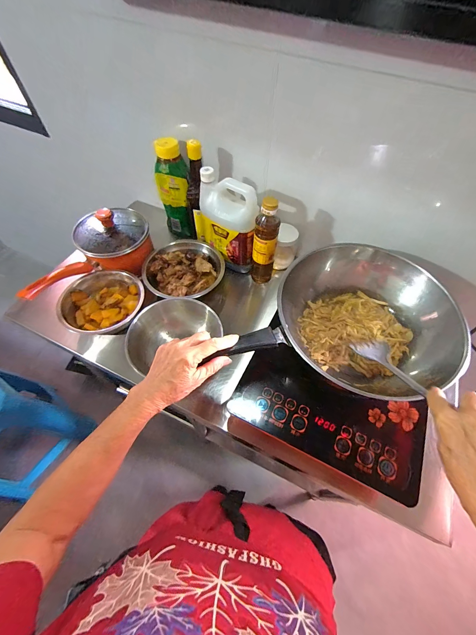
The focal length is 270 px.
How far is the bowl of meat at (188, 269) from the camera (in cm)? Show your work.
Opposite edges: (142, 269), (225, 269)
Physical size ~ 20.6 cm
Size in the image = 225 - 142 = 83 px
Distance from the camera = focal length * physical size / size in the image = 270 * 20.6 / 83 = 67.0 cm
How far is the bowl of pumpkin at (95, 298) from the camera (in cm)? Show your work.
Opposite edges: (57, 302), (143, 302)
Physical size ~ 19.3 cm
Size in the image = 143 - 57 = 86 px
Distance from the camera = focal length * physical size / size in the image = 270 * 19.3 / 86 = 60.6 cm
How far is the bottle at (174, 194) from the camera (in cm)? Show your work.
Opposite edges: (166, 136), (179, 239)
Physical size ~ 27.1 cm
Size in the image = sqrt((179 - 166)**2 + (239 - 136)**2) = 104 px
Distance from the camera = focal length * physical size / size in the image = 270 * 27.1 / 104 = 70.4 cm
